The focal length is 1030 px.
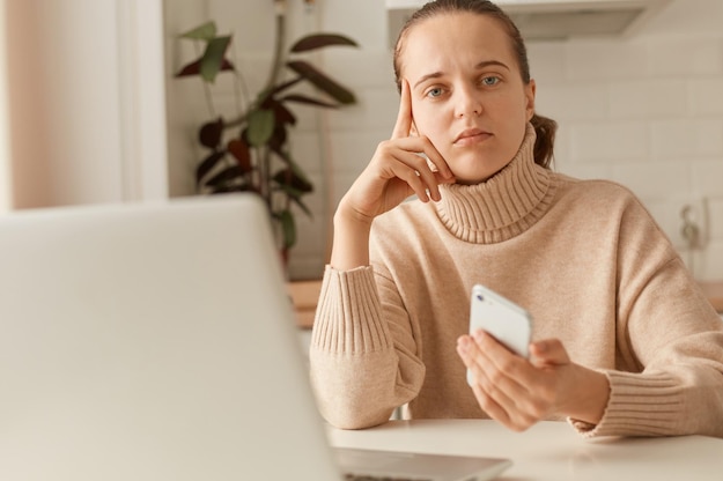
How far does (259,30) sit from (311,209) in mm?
559

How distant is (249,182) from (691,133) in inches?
50.6

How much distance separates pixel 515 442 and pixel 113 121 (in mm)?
1730

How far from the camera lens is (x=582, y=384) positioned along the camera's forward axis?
1.10m

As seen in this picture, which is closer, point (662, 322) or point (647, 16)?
point (662, 322)

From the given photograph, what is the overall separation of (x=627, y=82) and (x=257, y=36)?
1.10m

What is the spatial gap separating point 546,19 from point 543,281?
1.46 meters

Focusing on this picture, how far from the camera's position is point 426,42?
4.92 ft

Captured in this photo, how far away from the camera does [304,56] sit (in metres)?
3.05

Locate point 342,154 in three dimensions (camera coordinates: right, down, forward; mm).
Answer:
(-55, -255, 3047)

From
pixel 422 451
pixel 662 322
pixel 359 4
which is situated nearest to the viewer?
pixel 422 451

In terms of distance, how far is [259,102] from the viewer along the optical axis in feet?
9.37

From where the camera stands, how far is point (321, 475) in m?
0.60

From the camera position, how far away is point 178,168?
2.79m

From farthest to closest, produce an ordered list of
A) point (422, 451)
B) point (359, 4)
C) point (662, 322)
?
1. point (359, 4)
2. point (662, 322)
3. point (422, 451)

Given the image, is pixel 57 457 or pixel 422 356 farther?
pixel 422 356

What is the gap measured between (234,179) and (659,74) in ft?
4.16

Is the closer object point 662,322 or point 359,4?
point 662,322

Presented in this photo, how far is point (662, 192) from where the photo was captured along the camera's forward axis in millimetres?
2982

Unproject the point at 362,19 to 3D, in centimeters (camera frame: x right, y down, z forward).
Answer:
(0, -66, 306)

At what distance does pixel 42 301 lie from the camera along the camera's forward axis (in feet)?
1.91

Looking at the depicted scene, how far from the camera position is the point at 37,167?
8.30ft

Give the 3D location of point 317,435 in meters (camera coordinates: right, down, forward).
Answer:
(-0.03, 0.11, 0.59)
